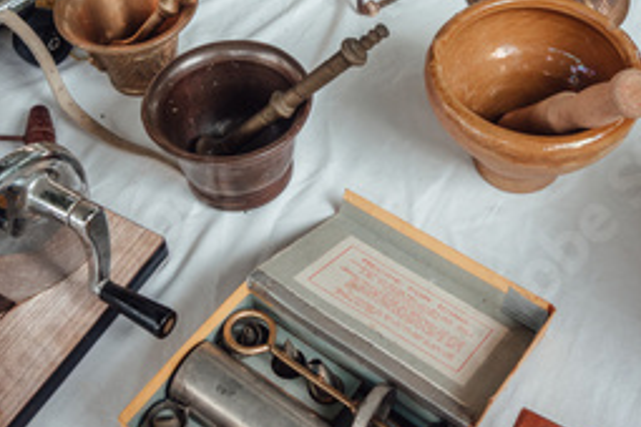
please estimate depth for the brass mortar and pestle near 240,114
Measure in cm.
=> 94.8
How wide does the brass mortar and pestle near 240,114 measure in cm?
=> 13.2
